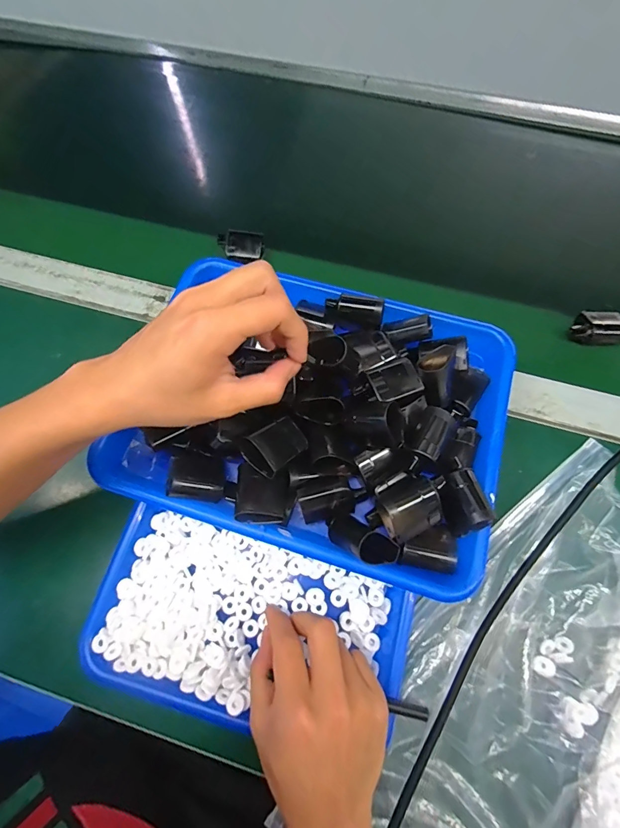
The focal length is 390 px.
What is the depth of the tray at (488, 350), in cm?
35.4
